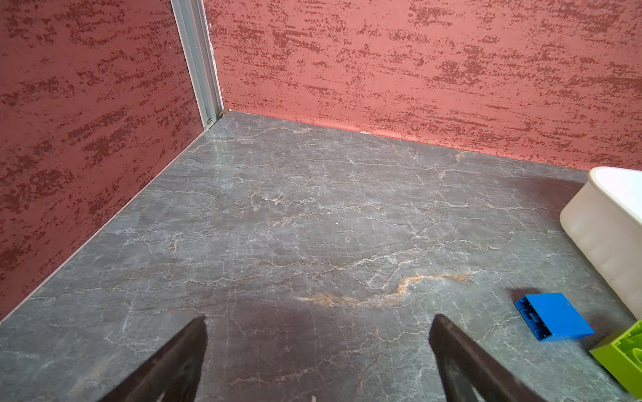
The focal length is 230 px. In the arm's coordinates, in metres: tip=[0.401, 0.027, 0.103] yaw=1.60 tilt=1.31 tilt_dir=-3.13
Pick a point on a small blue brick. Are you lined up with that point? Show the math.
Small blue brick: pixel (553, 320)
Going straight down, the gripper lands at: (306, 386)
Error right in the image ≈ 0.204 m
Error up in the image ≈ 0.039 m
Image right, in the arm's axes = (cos(yaw), sin(yaw)) = (cos(1.60), sin(1.60)) = (-0.029, 1.000)
Image up, in the arm's axes = (-sin(yaw), cos(yaw)) = (-1.000, -0.029)
Move = error right * image right + error up * image up = 0.204 * (-0.029, 1.000) + 0.039 * (-1.000, -0.029) = (-0.045, 0.203) m
Goal = tip + move = (0.401, 0.027) + (-0.045, 0.203) = (0.356, 0.230) m
Length of the move = sqrt((-0.045)^2 + 0.203^2) = 0.208 m
Lined up (within 0.02 m)? 0.208 >= 0.02, so no
